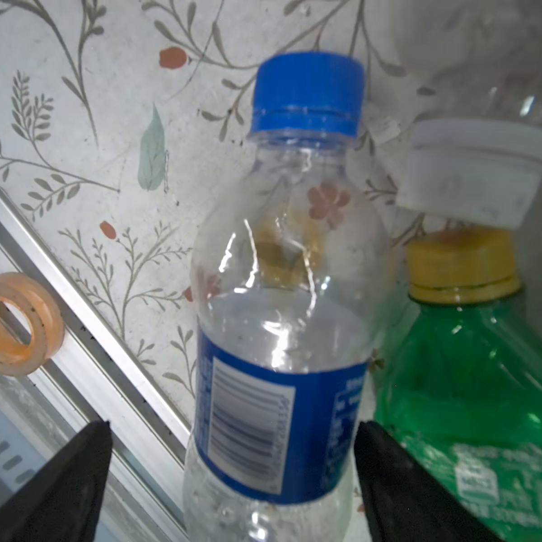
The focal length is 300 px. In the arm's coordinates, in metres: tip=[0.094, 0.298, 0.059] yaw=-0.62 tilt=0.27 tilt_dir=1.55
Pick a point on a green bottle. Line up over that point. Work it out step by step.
Green bottle: pixel (496, 398)
Spot straight below the gripper: (230, 438)
Gap right in the image ≈ 0.083 m
Gap up in the image ≈ 0.010 m
Image right, in the arm's axes = (cos(yaw), sin(yaw)) = (cos(-0.62), sin(-0.62)) = (0.814, -0.581)
Image up, in the arm's axes = (-sin(yaw), cos(yaw)) = (0.581, 0.814)
Move = gap right · image right + gap up · image up = 0.083 · (0.814, -0.581) + 0.010 · (0.581, 0.814) = (0.073, -0.040) m
Goal = tip + move = (0.094, 0.298) + (0.073, -0.040) = (0.167, 0.258) m
Length of the move = √(0.073² + (-0.040)²) = 0.083 m
Lined up to begin with (within 0.02 m)? 0.083 ≥ 0.02, so no
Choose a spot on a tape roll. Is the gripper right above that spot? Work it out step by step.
Tape roll: pixel (11, 324)
Spot straight below the gripper: (230, 438)
Gap right in the image ≈ -0.124 m
Gap up in the image ≈ 0.005 m
Image right, in the arm's axes = (cos(yaw), sin(yaw)) = (cos(-0.62), sin(-0.62)) = (0.814, -0.581)
Image up, in the arm's axes = (-sin(yaw), cos(yaw)) = (0.581, 0.814)
Move = gap right · image right + gap up · image up = -0.124 · (0.814, -0.581) + 0.005 · (0.581, 0.814) = (-0.098, 0.076) m
Goal = tip + move = (0.094, 0.298) + (-0.098, 0.076) = (-0.004, 0.374) m
Length of the move = √((-0.098)² + 0.076²) = 0.124 m
Lined up (within 0.02 m)? 0.124 ≥ 0.02, so no
